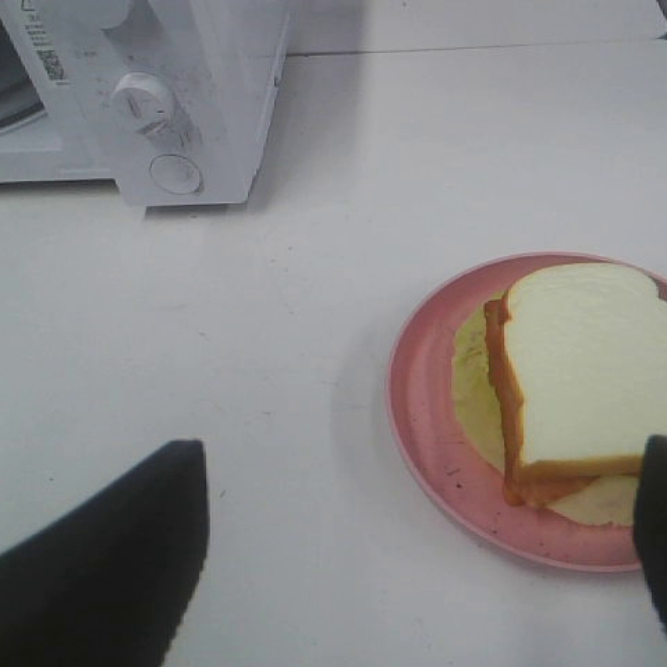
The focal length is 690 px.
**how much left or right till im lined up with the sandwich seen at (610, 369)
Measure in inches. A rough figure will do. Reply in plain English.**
Taken left-right from the claw, the sandwich seen at (610, 369) is located 4 inches to the right.

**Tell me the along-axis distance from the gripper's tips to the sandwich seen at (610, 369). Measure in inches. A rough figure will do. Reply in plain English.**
The approach depth from the fingertips to the sandwich seen at (610, 369) is about 9 inches.

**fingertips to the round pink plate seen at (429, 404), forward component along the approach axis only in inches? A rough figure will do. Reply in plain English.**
Moving straight along its axis, the tool tip reaches the level of the round pink plate seen at (429, 404) after 10 inches.

